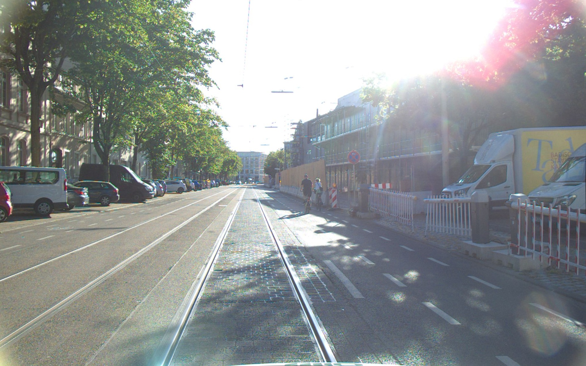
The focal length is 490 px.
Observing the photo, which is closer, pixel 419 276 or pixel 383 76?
pixel 419 276

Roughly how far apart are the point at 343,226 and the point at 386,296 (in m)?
10.5

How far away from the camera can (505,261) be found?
9.66m

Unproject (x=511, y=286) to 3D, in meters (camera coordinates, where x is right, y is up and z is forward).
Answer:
(3.36, -1.59, 7.75)

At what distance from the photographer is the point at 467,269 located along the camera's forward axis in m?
9.21

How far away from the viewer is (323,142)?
6064 cm

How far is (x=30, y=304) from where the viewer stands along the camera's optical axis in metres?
6.09

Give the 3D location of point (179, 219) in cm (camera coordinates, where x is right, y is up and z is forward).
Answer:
(-463, -146, 1929)

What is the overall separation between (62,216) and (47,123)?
15768 millimetres

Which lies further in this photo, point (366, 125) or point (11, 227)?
point (366, 125)

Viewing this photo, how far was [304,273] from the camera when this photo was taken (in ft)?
27.3

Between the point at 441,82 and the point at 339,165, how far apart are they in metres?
33.2

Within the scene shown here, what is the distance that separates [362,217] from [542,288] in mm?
13816

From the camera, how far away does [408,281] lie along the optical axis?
781 centimetres

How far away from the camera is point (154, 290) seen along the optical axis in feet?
22.3

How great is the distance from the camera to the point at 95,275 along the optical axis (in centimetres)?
803

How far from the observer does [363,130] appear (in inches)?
1816

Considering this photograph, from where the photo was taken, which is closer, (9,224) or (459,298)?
(459,298)

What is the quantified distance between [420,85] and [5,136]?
23740mm

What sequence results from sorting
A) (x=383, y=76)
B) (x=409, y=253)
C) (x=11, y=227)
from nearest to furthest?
(x=409, y=253) < (x=11, y=227) < (x=383, y=76)

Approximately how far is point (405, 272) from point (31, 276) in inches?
243

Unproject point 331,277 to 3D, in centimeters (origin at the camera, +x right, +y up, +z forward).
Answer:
(55, -153, 813)

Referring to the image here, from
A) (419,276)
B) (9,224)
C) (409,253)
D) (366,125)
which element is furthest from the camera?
(366,125)
